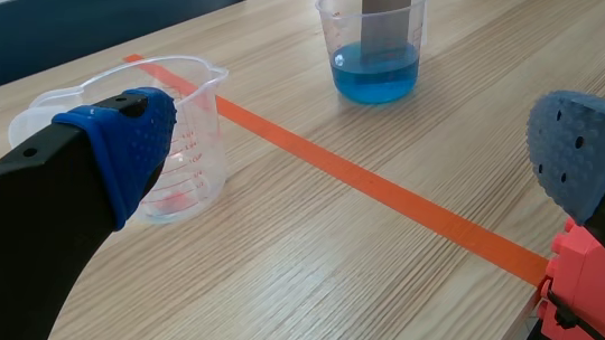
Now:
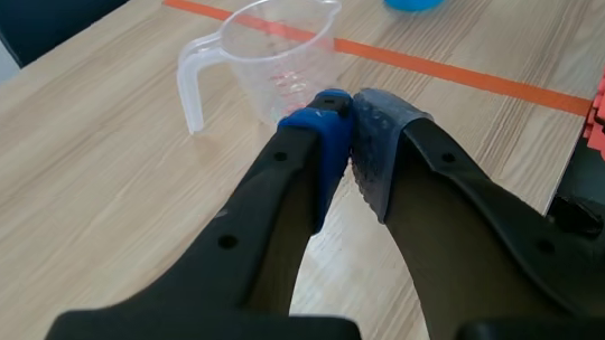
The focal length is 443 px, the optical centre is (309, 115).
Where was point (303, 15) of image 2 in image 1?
[193, 83]
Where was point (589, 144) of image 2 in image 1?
[544, 331]
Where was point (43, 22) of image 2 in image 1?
[5, 61]
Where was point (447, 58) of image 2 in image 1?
[380, 167]
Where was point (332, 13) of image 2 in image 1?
[207, 83]
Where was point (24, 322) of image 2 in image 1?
out of view
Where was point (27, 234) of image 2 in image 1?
out of view
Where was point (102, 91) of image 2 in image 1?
[1, 138]
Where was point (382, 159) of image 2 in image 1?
on the gripper
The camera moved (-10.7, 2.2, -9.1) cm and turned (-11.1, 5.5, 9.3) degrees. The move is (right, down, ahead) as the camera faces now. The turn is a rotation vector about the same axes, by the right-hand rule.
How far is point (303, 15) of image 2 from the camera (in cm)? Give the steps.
Same point in image 1: (193, 83)
Lens distortion: small
With the camera's turn undone = (193, 83) rotated by (11.1, -5.5, -9.3) degrees = (131, 17)
Disparity in x = 131 − 303 = -172 px
Pixels from centre = 131 − 309 = -178 px
Depth = (focal length × move right − pixels from centre × move ahead) / disparity = (443 × (-10.7) − (-178) × (-9.1)) / (-172) = (-4740.1 − 1619.8) / (-172) = -6359.9 / (-172) = 37.0 cm
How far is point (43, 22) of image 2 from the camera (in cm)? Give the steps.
Same point in image 1: (5, 61)
Lens distortion: small
With the camera's turn undone = (5, 61) rotated by (11.1, -5.5, -9.3) degrees = (-87, 24)
Disparity in x = -87 − 43 = -130 px
Pixels from centre = -87 − 309 = -396 px
Depth = (focal length × move right − pixels from centre × move ahead) / disparity = (443 × (-10.7) − (-396) × (-9.1)) / (-130) = (-4740.1 − 3603.6) / (-130) = -8343.7 / (-130) = 64.2 cm
